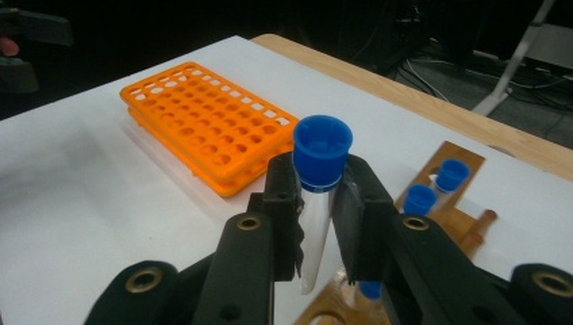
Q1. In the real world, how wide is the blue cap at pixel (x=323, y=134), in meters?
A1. 0.014m

